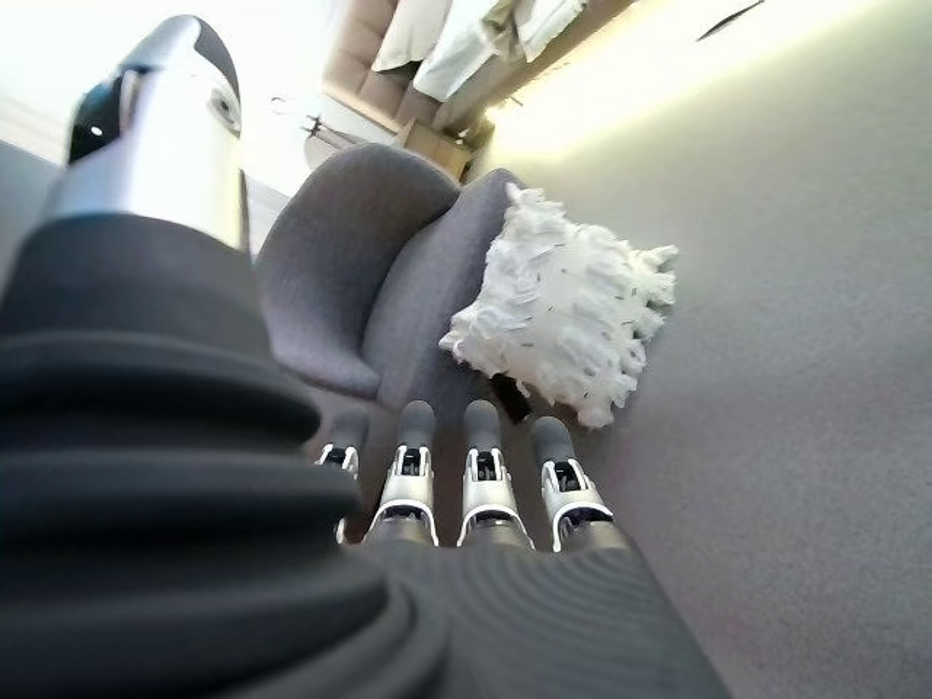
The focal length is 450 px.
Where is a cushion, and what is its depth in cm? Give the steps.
Pixel: (561, 319)
Opposite edges: (485, 275), (643, 342)
Size in the image = √((643 - 485)² + (342 - 275)²) = 172 px
Actual size ≈ 35.1 cm
Depth = focal length × actual size / size in the image = 450 × 35.1 / 172 = 91.8 cm
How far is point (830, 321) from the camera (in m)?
0.689
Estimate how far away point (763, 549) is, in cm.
64.1
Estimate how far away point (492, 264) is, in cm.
91.7
